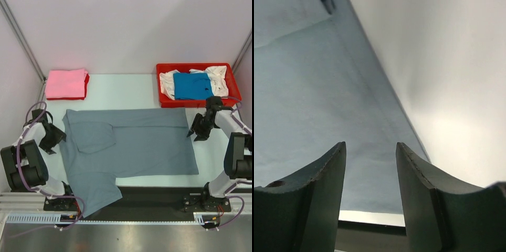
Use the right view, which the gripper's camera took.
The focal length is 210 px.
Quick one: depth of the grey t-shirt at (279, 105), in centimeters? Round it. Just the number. 24
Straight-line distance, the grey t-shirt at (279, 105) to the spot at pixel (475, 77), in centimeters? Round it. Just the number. 22
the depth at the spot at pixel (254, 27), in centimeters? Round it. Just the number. 19
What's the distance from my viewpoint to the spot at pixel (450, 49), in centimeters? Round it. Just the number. 16
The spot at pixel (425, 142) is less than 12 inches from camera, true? Yes.
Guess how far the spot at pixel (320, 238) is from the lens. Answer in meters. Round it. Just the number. 0.08
